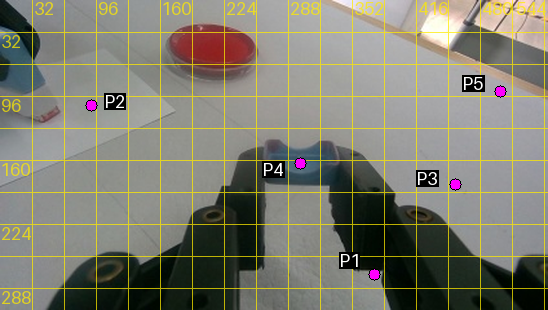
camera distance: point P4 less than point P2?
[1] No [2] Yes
2
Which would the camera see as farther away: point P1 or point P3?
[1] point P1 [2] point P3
2
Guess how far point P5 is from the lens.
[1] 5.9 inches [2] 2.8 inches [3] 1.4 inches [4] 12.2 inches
4
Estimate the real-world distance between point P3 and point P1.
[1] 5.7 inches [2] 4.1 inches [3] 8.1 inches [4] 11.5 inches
2
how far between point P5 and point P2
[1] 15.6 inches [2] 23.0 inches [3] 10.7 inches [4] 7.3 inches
1
